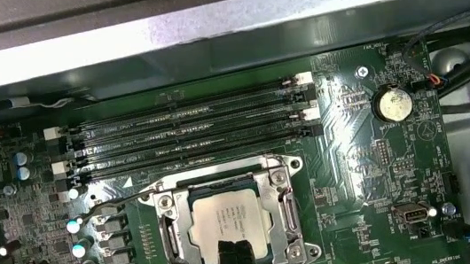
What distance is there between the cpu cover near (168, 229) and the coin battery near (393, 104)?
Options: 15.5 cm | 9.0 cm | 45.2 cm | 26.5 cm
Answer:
15.5 cm
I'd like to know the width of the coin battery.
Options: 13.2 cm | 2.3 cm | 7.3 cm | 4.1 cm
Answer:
2.3 cm
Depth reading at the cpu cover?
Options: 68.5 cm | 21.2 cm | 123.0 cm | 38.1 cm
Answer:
21.2 cm
